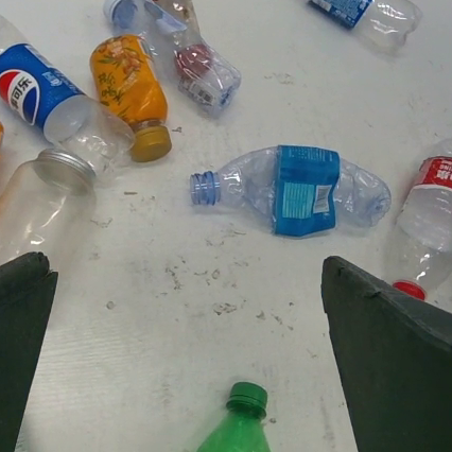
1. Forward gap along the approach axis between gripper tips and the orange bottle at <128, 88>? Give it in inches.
~11.1 inches
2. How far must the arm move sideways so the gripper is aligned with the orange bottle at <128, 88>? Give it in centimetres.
left: 6.6 centimetres
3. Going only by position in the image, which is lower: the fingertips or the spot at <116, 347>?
the spot at <116, 347>
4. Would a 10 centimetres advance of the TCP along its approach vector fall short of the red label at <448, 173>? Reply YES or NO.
YES
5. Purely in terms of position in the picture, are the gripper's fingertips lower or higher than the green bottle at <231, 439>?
higher
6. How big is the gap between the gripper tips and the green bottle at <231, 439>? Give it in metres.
~0.234 metres
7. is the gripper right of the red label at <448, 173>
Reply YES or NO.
NO
